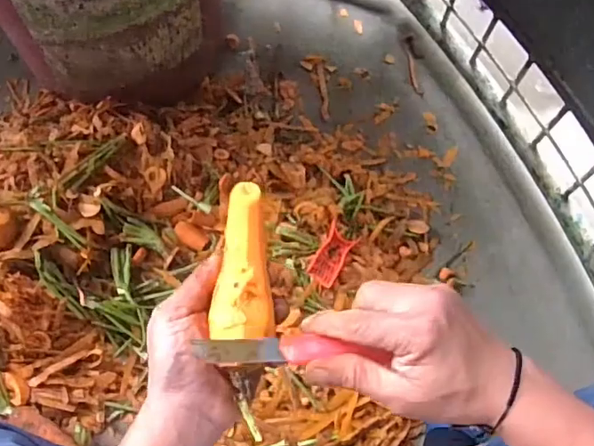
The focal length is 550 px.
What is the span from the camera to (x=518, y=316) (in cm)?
89.1

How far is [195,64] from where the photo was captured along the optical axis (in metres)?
0.95

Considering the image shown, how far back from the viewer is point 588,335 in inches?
33.73

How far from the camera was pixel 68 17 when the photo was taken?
0.67 meters

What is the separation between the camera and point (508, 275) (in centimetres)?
90.5

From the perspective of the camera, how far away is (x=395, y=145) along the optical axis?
977 millimetres

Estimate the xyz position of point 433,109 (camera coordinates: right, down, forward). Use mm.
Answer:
(258, -222, 1010)

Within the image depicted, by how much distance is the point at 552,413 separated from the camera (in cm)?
31.4

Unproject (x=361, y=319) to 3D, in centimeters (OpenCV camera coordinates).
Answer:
(4.0, 5.9, 33.1)

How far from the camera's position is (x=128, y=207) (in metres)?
0.81

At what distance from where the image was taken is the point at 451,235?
0.92 meters
